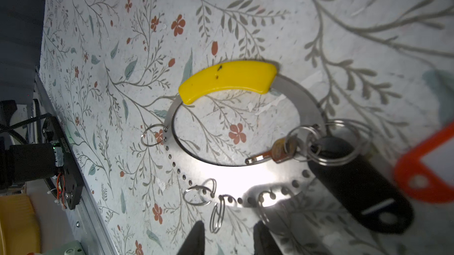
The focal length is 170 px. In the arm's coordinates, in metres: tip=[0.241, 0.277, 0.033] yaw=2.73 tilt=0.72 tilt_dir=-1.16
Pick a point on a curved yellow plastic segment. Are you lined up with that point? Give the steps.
Curved yellow plastic segment: at (250, 76)
Where the gripper would land if lowered vertically: (247, 213)
Offset right in the picture ~ 0.008 m
Offset up in the picture ~ 0.084 m
Picture right, in the arm's axes = (cos(yaw), sin(yaw)) = (cos(2.73), sin(2.73)) = (-0.916, 0.400)
Picture up, in the arm's axes = (-sin(yaw), cos(yaw)) = (-0.400, -0.916)
Move = offset right * picture right + offset up * picture up = 0.008 * (-0.916, 0.400) + 0.084 * (-0.400, -0.916) = (-0.041, -0.074) m
New position = tip + move = (0.241, 0.277) + (-0.041, -0.074) = (0.200, 0.203) m
Distance to move = sqrt((-0.041)**2 + (-0.074)**2) = 0.085 m
Lined up (within 0.02 m)? 0.085 >= 0.02, so no
